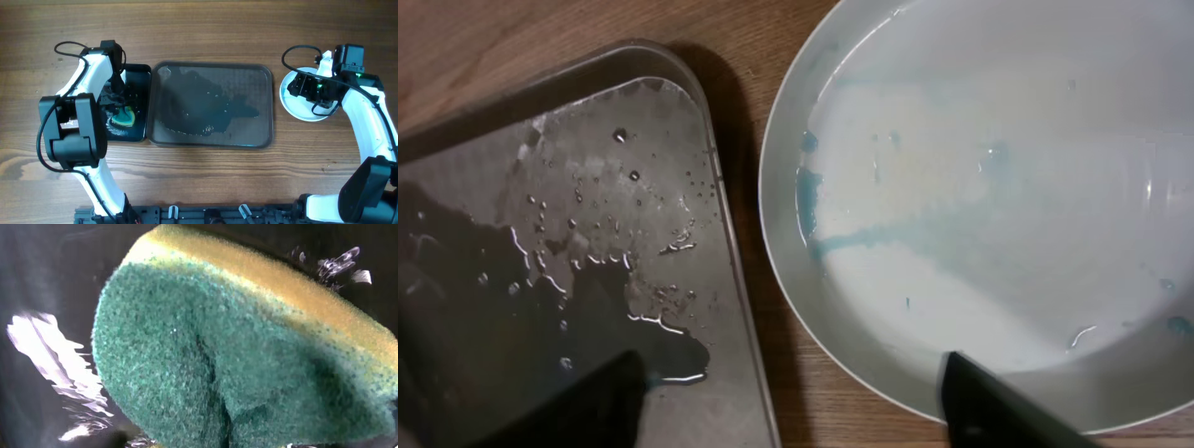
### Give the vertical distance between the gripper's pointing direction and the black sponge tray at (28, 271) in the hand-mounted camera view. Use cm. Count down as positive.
-5.9

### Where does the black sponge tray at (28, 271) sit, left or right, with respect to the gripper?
left

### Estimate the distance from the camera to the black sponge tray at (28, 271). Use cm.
7.9

